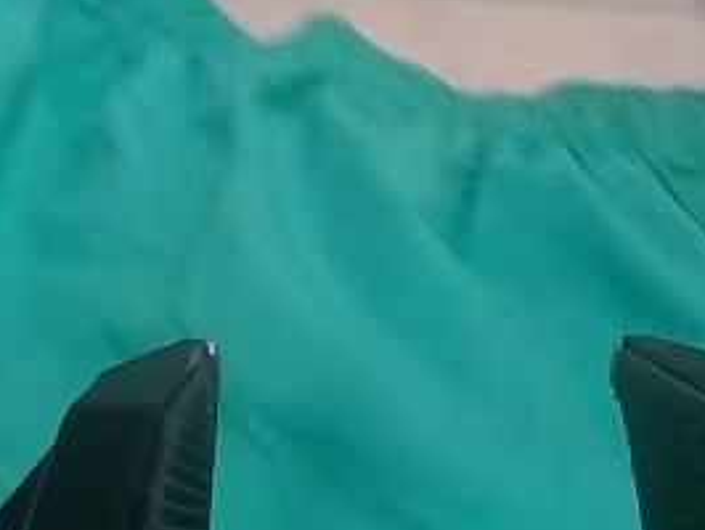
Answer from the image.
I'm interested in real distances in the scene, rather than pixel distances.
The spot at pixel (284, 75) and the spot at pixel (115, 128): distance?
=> 5.2 cm
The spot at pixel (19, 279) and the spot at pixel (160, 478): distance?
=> 16.9 cm
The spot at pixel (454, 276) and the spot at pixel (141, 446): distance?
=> 17.4 cm
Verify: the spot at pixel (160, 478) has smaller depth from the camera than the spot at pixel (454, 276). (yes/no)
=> yes
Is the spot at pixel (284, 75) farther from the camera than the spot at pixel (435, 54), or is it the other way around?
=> the spot at pixel (435, 54)
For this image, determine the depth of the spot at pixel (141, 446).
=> 7.7 cm
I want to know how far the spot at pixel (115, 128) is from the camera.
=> 27.1 cm
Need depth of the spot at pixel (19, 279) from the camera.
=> 23.2 cm
